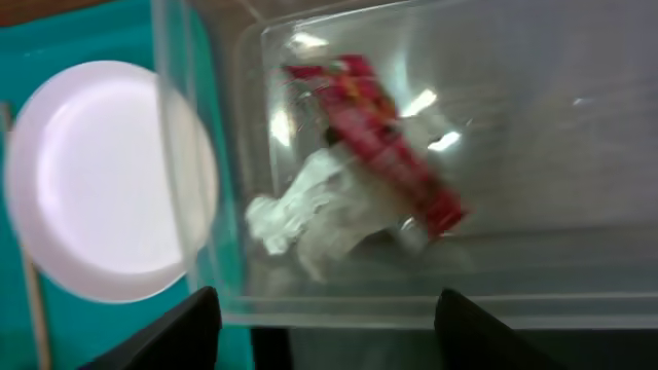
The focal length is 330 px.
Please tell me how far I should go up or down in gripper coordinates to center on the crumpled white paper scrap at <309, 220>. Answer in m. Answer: 0.025 m down.
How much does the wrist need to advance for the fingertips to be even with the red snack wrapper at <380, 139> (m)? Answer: 0.090 m.
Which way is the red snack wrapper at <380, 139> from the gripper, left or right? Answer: Right.
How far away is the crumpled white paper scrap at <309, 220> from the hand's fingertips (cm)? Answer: 9.3 cm.
